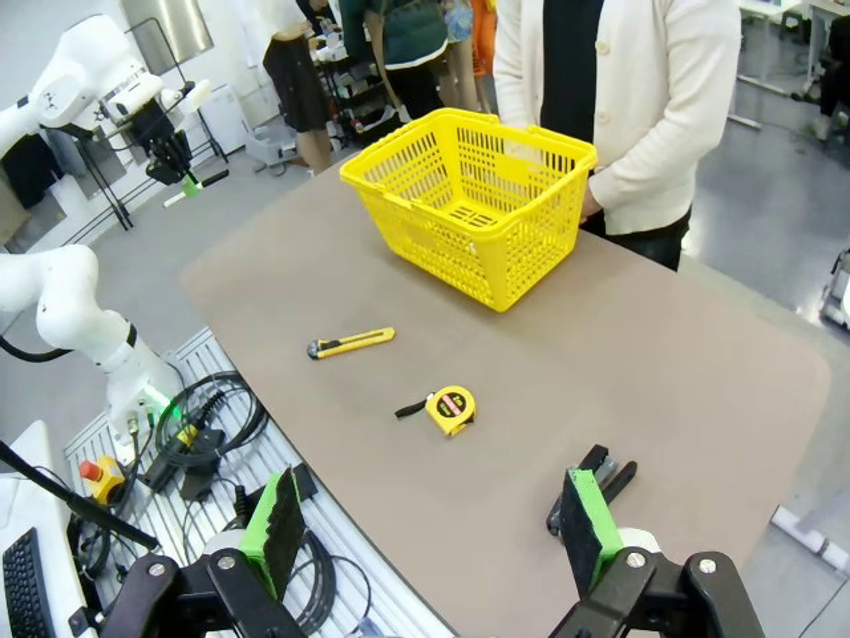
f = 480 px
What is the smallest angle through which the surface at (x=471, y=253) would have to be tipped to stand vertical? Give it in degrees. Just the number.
7
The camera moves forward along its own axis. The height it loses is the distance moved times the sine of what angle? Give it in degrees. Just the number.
46
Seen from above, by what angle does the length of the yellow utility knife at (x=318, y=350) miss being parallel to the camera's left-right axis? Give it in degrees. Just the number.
3
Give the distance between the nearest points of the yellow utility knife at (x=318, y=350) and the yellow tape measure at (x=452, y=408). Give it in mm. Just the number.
132
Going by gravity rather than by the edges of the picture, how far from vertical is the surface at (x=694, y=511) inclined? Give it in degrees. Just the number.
90
